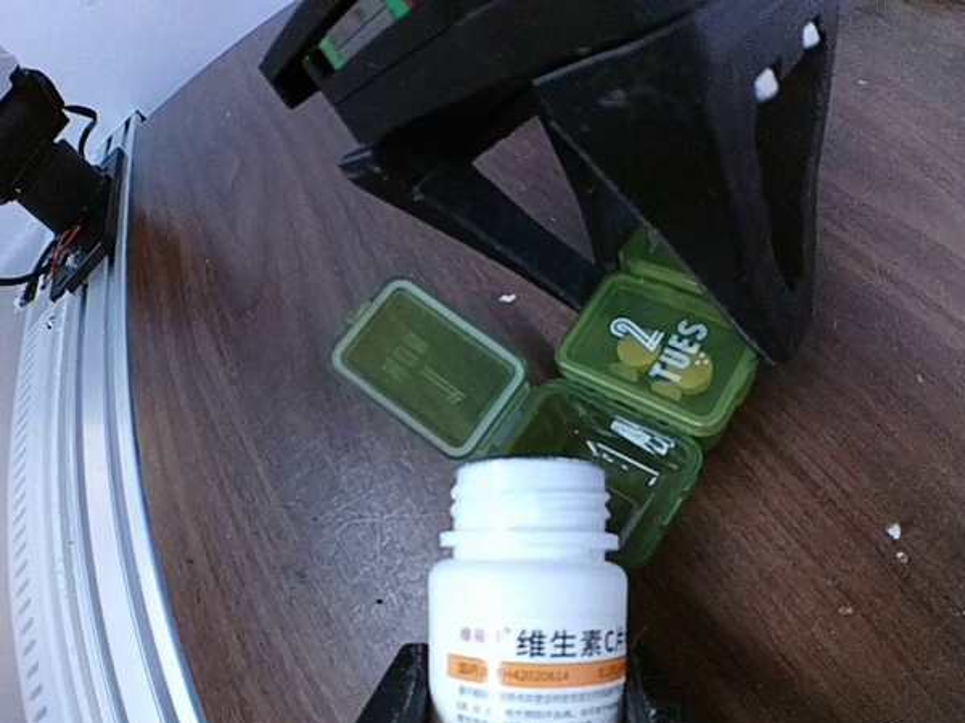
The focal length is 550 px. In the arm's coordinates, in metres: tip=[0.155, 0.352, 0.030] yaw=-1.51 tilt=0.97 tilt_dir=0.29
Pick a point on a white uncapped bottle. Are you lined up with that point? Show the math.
White uncapped bottle: pixel (528, 627)
Where the gripper would land if lowered vertically: (531, 674)
Error right in the picture ~ 0.008 m
Error up in the picture ~ 0.007 m
Picture right, in the arm's axes = (cos(yaw), sin(yaw)) = (cos(-1.51), sin(-1.51)) = (0.061, -0.998)
Picture up, in the arm's axes = (-sin(yaw), cos(yaw)) = (0.998, 0.061)
Move = error right * picture right + error up * picture up = 0.008 * (0.061, -0.998) + 0.007 * (0.998, 0.061) = (0.007, -0.008) m
Goal = tip + move = (0.155, 0.352) + (0.007, -0.008) = (0.162, 0.344) m
Distance to move = sqrt(0.007**2 + (-0.008)**2) = 0.011 m
Lined up (within 0.02 m)? 0.011 < 0.02, so yes
